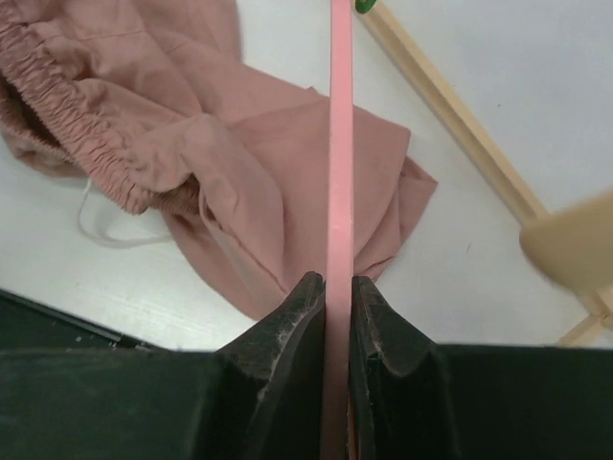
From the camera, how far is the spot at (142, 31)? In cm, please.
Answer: 40.0 cm
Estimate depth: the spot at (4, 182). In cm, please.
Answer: 46.5 cm
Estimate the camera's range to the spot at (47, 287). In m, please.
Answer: 0.453 m
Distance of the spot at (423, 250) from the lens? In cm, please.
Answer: 45.0 cm
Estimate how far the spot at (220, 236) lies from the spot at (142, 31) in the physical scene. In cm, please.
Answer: 22.4 cm
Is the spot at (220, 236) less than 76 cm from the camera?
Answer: yes
